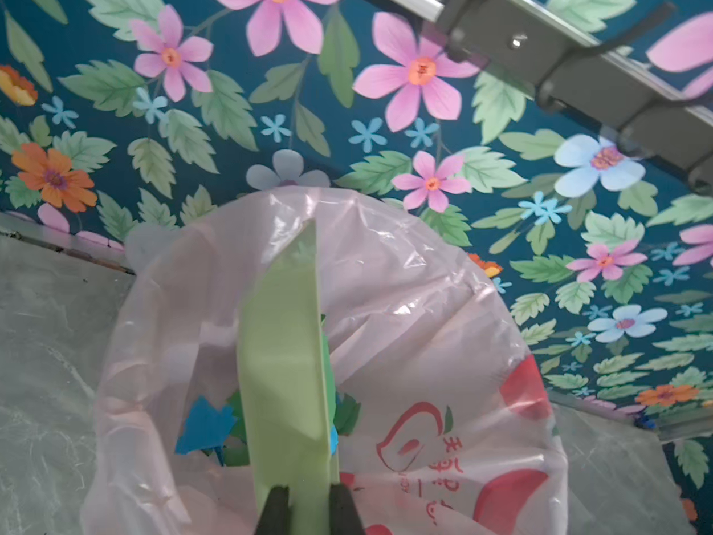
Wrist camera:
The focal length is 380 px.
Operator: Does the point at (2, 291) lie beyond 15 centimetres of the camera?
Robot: Yes
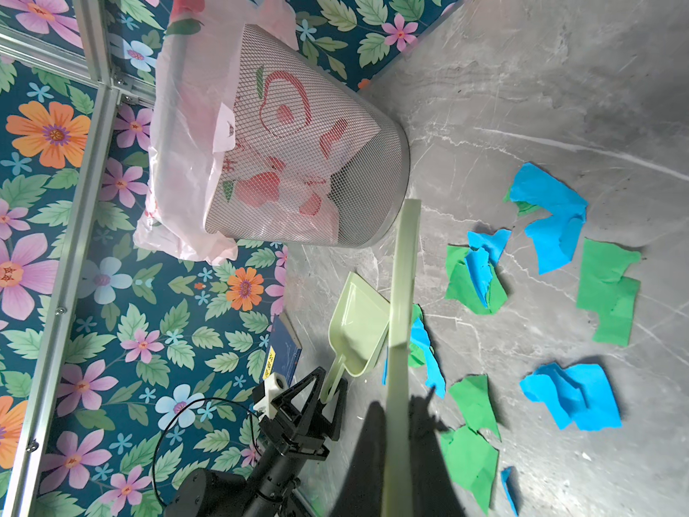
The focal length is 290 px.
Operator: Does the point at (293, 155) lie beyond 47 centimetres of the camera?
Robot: No
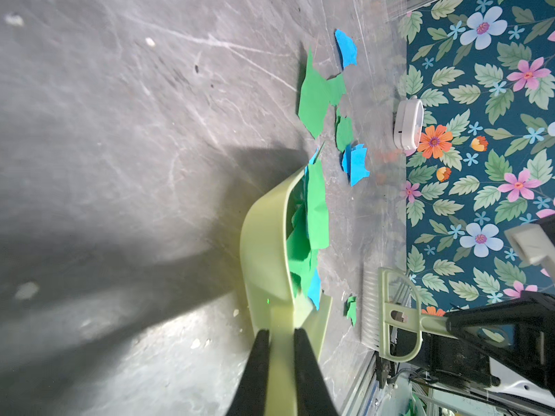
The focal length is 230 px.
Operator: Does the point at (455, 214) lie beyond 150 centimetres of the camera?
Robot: No
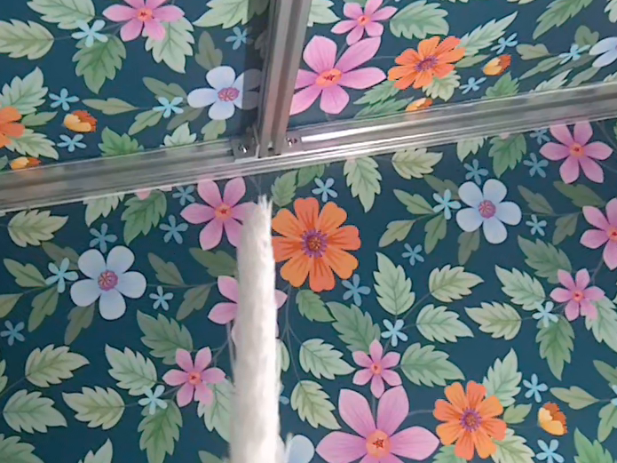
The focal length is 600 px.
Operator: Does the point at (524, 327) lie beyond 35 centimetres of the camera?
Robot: Yes
